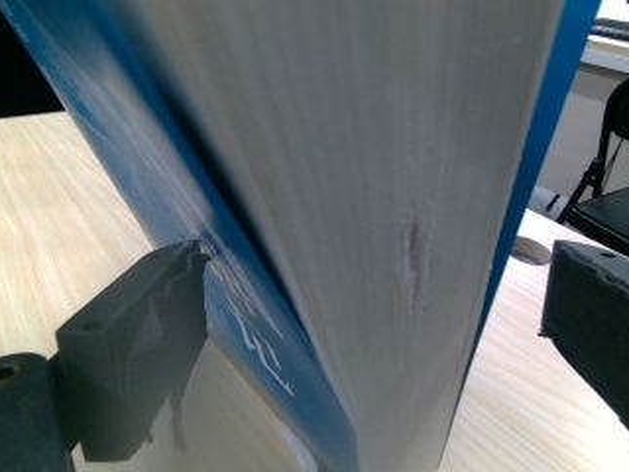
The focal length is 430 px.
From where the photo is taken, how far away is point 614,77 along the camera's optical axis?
126.2 centimetres

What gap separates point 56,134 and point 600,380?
0.608 m

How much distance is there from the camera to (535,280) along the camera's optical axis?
1.225 ft

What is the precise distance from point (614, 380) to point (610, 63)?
1.521 metres

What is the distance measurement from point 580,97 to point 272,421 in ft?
5.013

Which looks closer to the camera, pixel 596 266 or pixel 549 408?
pixel 596 266

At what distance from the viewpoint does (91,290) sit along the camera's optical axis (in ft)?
1.046

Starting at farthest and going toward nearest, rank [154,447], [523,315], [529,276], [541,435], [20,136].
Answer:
1. [20,136]
2. [529,276]
3. [523,315]
4. [541,435]
5. [154,447]

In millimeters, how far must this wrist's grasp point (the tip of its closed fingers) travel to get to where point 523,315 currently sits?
276

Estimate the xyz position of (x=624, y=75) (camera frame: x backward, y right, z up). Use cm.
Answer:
(-123.3, 93.4, 48.4)

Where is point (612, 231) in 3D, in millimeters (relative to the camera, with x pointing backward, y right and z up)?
(-943, 685, 11)

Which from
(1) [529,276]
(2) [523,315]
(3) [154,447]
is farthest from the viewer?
(1) [529,276]

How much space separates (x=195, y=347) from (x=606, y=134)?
1.149 meters

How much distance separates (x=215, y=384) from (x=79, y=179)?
0.301 m

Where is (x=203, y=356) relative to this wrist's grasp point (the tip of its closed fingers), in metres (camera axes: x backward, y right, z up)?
(-0.164, -0.085, -0.071)

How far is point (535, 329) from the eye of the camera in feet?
1.053

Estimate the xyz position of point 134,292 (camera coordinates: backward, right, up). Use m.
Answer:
(-0.067, -0.028, -0.009)

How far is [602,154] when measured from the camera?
998 millimetres

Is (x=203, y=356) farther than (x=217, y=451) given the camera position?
Yes

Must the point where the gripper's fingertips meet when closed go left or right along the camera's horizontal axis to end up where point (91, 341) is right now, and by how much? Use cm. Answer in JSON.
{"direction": "left", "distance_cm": 4.3}

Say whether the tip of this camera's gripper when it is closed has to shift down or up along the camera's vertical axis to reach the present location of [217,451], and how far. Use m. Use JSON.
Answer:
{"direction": "down", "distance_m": 0.107}

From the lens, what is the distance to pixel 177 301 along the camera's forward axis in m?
0.076

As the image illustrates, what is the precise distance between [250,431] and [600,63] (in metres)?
1.486

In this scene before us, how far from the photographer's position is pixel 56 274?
32.9 centimetres

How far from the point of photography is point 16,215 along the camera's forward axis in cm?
39.0

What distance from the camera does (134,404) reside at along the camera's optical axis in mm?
62
